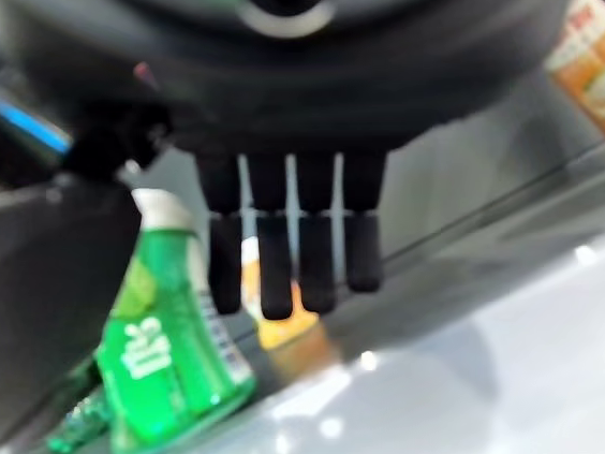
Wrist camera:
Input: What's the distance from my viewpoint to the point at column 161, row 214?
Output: approx. 11.6 centimeters
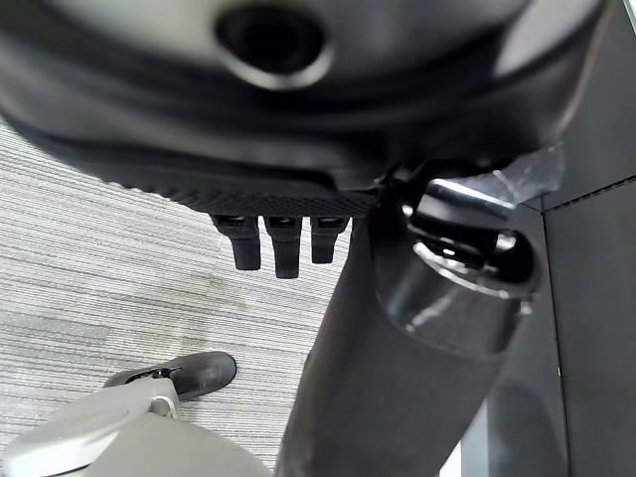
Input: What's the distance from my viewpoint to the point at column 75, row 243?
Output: approx. 52.9 centimeters
